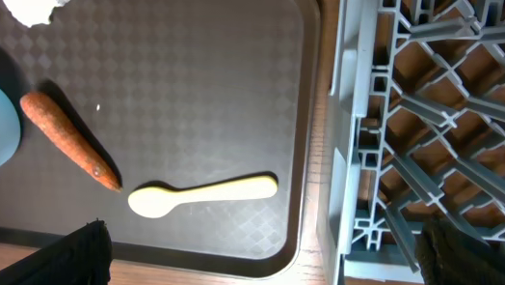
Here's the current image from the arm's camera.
**how far is the yellow spoon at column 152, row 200 in front of gripper along the direction its pointing
Reply in plain English.**
To be level with the yellow spoon, the gripper must still advance 19.3 centimeters.

**how far is the carrot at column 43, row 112 in front of gripper along the direction its pointing
Reply in plain English.**
To be level with the carrot, the gripper must still advance 20.4 centimeters.

**How far left/right must the TCP travel to sit in line with the yellow spoon? Reply in plain English.**
The side offset from the fingertips to the yellow spoon works out to 11.1 centimeters to the left.

